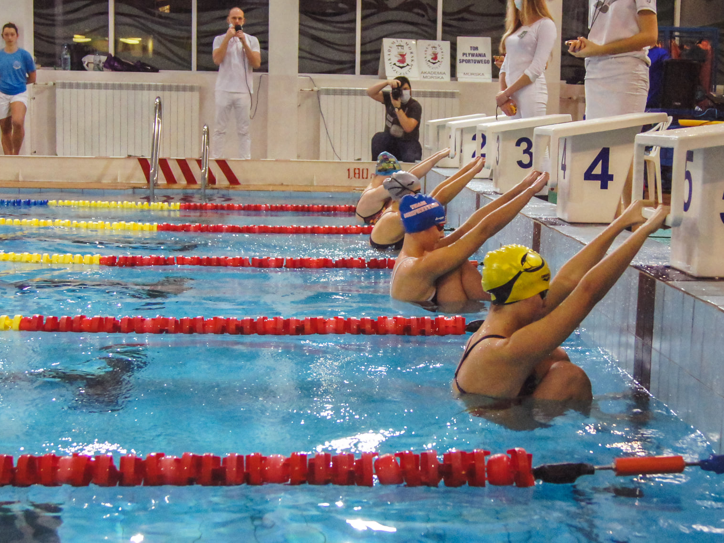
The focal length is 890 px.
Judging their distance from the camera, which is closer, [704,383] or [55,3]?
[704,383]

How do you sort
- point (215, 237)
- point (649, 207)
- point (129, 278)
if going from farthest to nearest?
point (215, 237) > point (129, 278) > point (649, 207)

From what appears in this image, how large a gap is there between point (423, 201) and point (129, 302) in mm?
1737

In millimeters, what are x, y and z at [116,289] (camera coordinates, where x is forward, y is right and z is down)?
(5187, -1420, 103)

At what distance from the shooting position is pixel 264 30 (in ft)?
44.2

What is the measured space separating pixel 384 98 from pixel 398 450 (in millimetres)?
7926

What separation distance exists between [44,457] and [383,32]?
1198 cm

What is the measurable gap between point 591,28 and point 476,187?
2.24 m

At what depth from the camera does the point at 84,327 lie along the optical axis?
13.8ft

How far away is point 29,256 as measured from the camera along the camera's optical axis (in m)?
6.02

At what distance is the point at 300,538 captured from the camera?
2.20 m

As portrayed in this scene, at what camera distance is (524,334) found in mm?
2785

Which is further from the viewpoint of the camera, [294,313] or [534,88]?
[534,88]

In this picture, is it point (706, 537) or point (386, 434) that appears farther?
point (386, 434)

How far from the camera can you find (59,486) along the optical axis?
2471mm

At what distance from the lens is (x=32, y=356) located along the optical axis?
3824 millimetres

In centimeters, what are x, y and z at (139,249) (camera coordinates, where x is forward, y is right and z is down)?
(667, -165, -16)

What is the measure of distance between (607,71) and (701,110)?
615 centimetres

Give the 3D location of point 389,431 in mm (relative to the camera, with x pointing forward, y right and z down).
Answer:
(2946, 90, 532)

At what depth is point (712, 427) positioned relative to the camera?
264 centimetres

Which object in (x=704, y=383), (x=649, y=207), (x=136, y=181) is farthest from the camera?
(x=136, y=181)

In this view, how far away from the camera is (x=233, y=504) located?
94.1 inches

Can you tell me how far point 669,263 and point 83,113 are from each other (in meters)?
11.2
